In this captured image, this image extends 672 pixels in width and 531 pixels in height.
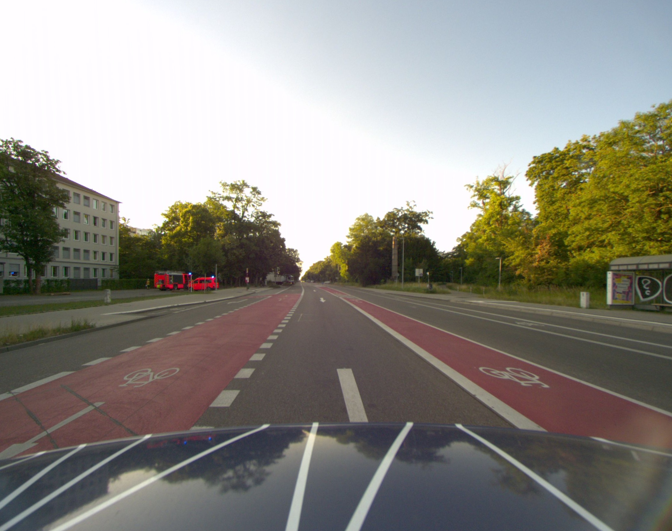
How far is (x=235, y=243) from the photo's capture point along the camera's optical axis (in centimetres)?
4984

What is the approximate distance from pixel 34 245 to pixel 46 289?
683 centimetres

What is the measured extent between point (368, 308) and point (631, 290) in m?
14.8

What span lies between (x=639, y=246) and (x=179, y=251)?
66671 mm

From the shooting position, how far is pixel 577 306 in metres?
18.4

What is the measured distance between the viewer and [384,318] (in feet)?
39.6

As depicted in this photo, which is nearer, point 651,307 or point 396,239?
point 651,307

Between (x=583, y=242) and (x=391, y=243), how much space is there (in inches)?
1926

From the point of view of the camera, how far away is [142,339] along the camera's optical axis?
785 cm

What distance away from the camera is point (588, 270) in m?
26.8

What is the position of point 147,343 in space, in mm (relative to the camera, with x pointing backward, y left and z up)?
(-7337, 5320, -2206)

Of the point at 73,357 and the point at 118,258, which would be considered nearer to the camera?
the point at 73,357

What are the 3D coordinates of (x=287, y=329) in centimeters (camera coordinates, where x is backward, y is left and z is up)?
(-928, 171, -220)

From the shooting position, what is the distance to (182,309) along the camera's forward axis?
16.3 metres

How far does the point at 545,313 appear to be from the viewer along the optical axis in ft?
48.9

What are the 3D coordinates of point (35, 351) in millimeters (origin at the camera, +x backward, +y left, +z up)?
(-6608, 7932, -2246)

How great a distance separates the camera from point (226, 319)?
11859 mm

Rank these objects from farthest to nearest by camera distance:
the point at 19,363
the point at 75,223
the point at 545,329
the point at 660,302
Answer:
the point at 75,223 > the point at 660,302 > the point at 545,329 > the point at 19,363

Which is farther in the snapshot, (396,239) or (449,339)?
(396,239)

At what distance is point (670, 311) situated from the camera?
1537 centimetres

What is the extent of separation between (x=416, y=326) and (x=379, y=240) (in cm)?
5982

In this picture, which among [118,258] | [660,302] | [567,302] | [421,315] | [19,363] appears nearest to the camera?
[19,363]

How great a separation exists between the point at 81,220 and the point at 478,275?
7079 cm
